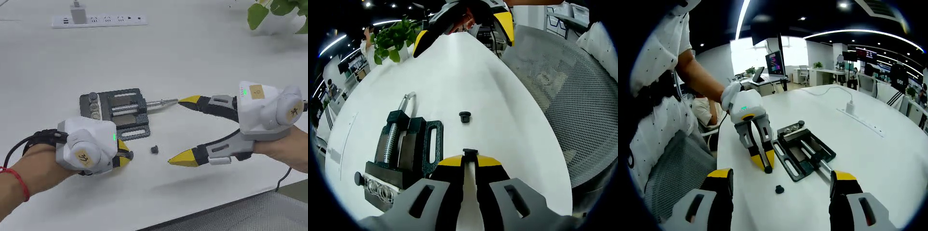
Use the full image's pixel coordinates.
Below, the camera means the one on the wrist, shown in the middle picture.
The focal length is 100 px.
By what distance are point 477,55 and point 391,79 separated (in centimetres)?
37.7

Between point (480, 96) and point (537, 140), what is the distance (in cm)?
12.8

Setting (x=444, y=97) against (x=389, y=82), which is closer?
(x=444, y=97)

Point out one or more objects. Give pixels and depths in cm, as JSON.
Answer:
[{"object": "rubber stopper", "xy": [470, 152], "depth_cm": 11.9}]

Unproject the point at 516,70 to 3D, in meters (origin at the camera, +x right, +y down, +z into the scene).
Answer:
(0.146, -0.127, 0.263)

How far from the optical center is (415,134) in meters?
0.120

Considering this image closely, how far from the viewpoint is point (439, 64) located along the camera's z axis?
0.336 meters

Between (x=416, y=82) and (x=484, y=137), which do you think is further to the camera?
(x=416, y=82)

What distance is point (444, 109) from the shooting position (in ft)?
0.590

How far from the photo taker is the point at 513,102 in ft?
0.584

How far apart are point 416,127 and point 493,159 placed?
0.110 metres

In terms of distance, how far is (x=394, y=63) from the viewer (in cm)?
51.5

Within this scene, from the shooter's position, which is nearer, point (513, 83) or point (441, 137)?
point (441, 137)

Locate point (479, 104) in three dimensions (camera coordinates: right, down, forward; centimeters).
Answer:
(2.2, -1.5, 18.2)

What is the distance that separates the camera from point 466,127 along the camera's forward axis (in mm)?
152

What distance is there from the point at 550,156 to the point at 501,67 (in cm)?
27.1

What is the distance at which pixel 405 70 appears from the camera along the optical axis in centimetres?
35.8

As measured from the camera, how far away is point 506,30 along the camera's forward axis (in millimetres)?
74
